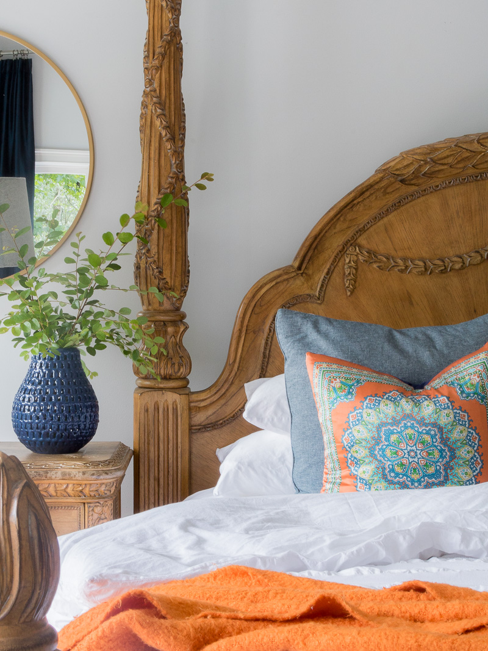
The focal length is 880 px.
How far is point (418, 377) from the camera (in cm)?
228.4
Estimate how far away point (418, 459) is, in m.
2.022
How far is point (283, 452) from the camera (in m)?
2.309
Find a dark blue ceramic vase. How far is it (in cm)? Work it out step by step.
Pixel: (56, 406)
Edge pixels: (50, 454), (61, 348)
Size in pixels = √((61 − 50)² + (454 − 348)²) = 107 px
Actual size ≈ 28.5 cm
Depth = focal length × actual size ÷ size in pixels = 880 × 28.5 ÷ 107 = 234.4 cm
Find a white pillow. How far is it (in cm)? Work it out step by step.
Pixel: (256, 466)
Edge pixels: (213, 489), (292, 454)
Size in pixels = √((292 − 213)² + (489 − 454)²) = 86 px
Actual size ≈ 22.4 cm
Depth = focal length × actual size ÷ size in pixels = 880 × 22.4 ÷ 86 = 229.2 cm
